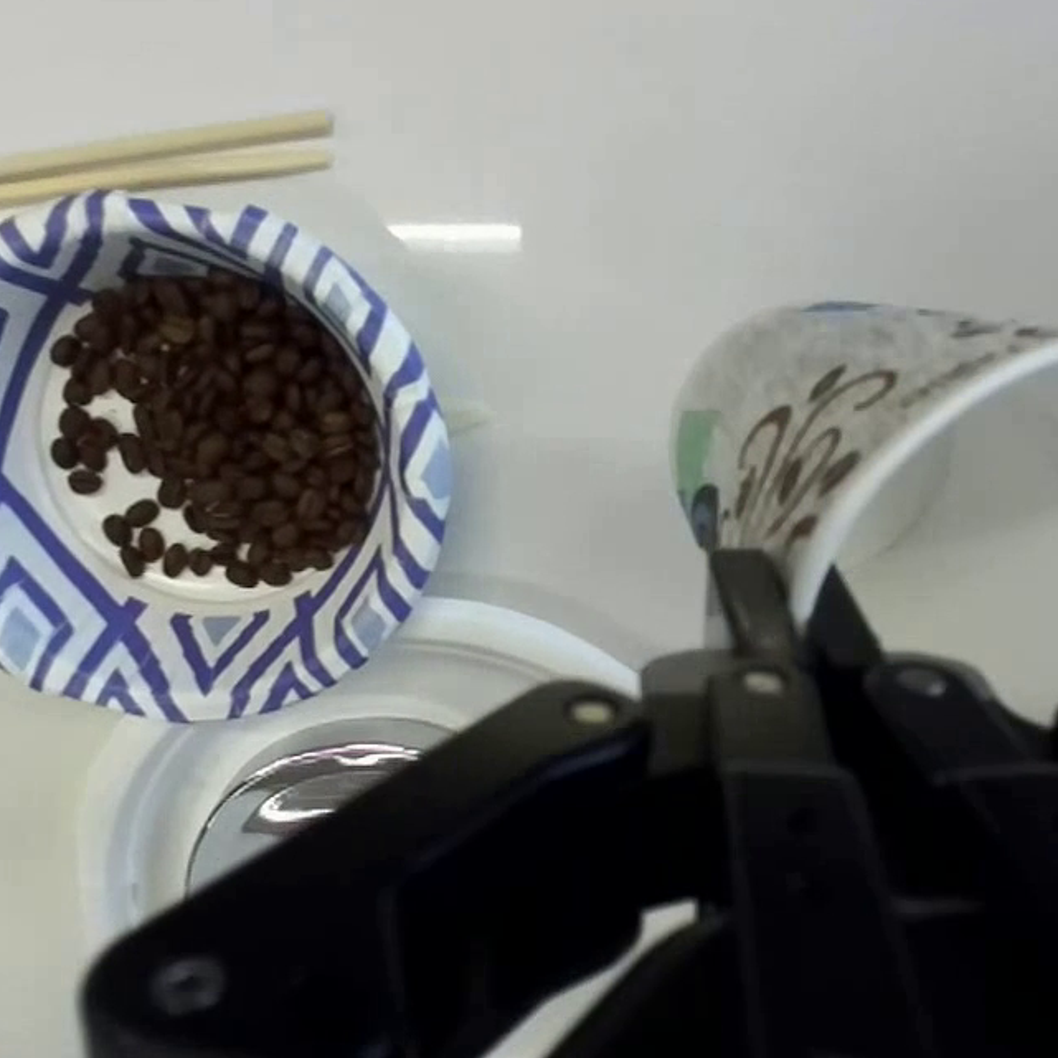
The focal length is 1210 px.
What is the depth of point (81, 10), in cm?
32.5
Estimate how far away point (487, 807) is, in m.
0.104
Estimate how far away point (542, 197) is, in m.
0.338
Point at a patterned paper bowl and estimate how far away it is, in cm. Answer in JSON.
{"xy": [187, 649], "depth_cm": 35.6}
